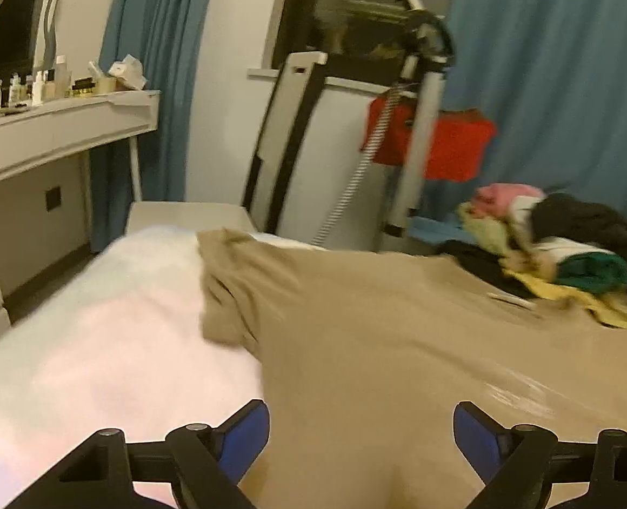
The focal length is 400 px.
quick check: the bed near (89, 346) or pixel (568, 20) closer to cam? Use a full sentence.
Looking at the bed near (89, 346) and pixel (568, 20), what sits nearer the lens is the bed near (89, 346).
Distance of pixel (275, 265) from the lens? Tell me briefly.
Pixel (275, 265) appears at a camera distance of 0.410 m.
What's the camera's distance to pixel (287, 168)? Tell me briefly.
In camera coordinates, pixel (287, 168) has a depth of 0.993 m.
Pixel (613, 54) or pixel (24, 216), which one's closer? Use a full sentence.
In the comparison between pixel (24, 216) and pixel (613, 54), the closer to the camera is pixel (613, 54).
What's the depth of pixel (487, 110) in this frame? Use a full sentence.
Seen from the camera, pixel (487, 110) lies at a depth of 1.217 m.
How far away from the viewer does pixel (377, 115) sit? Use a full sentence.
Relative to the camera, pixel (377, 115) sits at a depth of 1.084 m.
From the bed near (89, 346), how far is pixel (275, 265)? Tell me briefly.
From the bed near (89, 346) to pixel (275, 265) it is 0.200 m.
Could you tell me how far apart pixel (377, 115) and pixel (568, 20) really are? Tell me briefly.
distance from pixel (377, 115) to pixel (568, 20) is roughly 0.818 m
